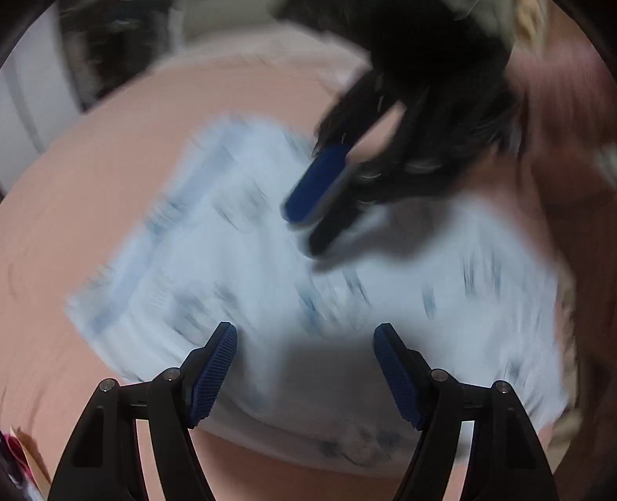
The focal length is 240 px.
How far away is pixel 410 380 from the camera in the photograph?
0.075m

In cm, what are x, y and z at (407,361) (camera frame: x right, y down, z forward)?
(4.2, 4.7, 8.8)

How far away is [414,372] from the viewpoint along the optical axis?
0.079 m

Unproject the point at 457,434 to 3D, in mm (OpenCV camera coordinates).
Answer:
(44, 53, 44)

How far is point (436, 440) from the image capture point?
4.5cm

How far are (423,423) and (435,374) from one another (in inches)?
0.85

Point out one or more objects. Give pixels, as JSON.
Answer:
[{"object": "pink sheet", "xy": [92, 171]}, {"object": "garment", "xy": [268, 269]}]

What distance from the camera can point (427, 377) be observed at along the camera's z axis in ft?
0.245

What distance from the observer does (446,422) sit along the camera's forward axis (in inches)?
1.98

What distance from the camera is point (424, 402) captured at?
64 millimetres

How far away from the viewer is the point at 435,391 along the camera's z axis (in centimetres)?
6.7

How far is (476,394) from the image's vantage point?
0.206 feet
